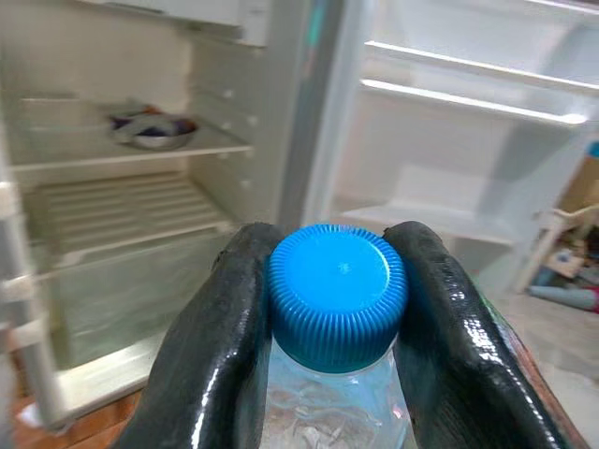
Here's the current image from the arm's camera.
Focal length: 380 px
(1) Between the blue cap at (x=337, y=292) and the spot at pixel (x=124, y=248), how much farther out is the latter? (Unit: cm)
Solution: 59.2 cm
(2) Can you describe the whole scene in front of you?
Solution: My two dark, shiny gripper fingers are around a clear bottle with a ribbed blue cap. Behind it is a mostly empty white fridge with its door open, and a bowl with something in it sits on a shelf inside. The floor is reddish-brown at the lower left, and some clutter is visible at the right edge.
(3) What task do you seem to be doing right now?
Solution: I seem to be moving a capped bottle into or out of an open fridge.
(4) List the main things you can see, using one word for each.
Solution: Bottle, cap, gripper, fridge, shelves, bowl, door, floor
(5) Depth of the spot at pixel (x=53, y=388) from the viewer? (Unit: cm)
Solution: 60.7 cm
